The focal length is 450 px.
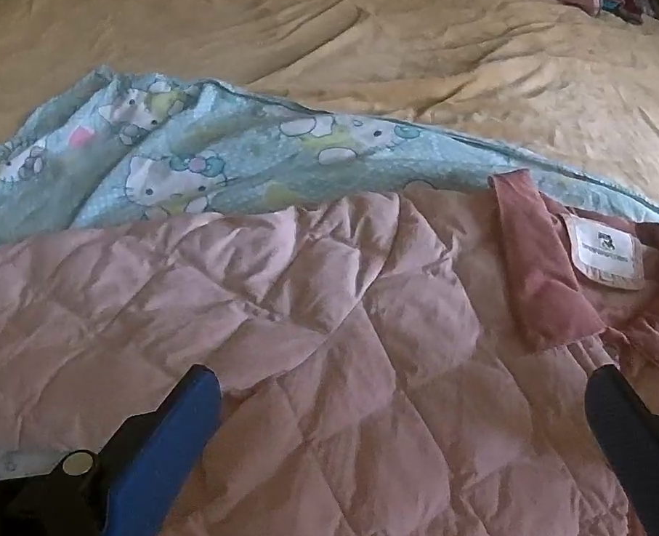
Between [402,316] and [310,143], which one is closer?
[402,316]

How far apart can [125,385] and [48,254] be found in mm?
139

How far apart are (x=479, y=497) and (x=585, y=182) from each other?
36.7 centimetres

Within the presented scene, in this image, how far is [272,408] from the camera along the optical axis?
0.238m

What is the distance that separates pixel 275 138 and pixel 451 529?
36.3 centimetres

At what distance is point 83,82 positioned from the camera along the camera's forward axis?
0.493 metres

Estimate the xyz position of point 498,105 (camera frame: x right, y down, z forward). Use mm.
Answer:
(218, -215, 531)

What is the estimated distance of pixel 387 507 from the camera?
0.227 metres

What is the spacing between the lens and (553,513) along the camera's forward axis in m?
0.226

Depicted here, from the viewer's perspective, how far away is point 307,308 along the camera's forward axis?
0.282m

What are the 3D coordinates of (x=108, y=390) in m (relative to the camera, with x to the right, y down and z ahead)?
(-0.128, 0.070, 0.227)

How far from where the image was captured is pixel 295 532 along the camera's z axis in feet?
0.713

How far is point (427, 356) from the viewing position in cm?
27.6

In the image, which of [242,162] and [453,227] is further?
[242,162]

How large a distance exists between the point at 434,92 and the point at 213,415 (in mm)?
516

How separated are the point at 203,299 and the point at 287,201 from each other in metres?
0.130

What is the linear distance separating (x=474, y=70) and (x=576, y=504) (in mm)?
556

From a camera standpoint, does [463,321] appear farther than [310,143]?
No

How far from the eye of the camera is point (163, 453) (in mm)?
83

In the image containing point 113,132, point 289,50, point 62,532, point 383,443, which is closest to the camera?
point 62,532

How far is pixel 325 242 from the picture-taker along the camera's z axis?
0.317 metres

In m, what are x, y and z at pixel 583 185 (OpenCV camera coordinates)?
(0.276, -0.091, 0.430)

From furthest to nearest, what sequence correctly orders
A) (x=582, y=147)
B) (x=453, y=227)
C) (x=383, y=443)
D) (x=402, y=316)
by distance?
(x=582, y=147), (x=453, y=227), (x=402, y=316), (x=383, y=443)
